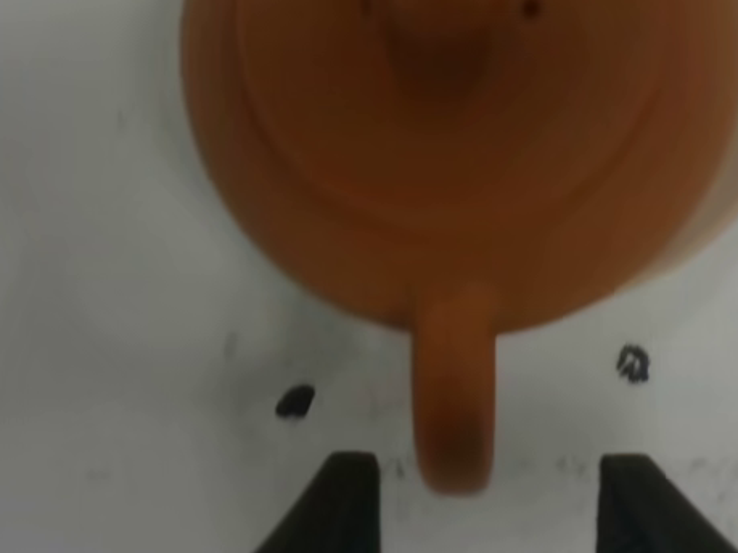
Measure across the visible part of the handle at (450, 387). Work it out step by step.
True span ≈ 1.3 cm
Edges: (414, 387), (494, 389)
Span in pixels = sqrt((494 - 414)^2 + (389 - 387)^2) = 80 px
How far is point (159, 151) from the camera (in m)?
0.20
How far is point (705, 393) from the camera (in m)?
0.19
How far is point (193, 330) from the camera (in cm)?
20.7
